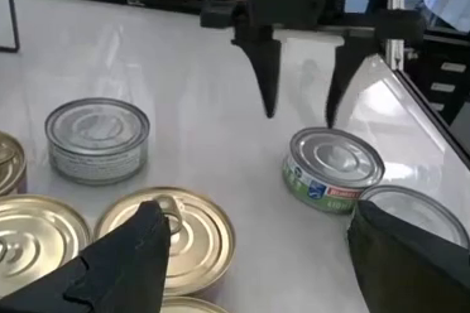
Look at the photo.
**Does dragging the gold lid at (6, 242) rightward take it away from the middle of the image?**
no

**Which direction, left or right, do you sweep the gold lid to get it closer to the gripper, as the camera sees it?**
right

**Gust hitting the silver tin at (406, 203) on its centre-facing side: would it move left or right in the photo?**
right

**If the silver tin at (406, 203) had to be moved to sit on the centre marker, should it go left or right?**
left

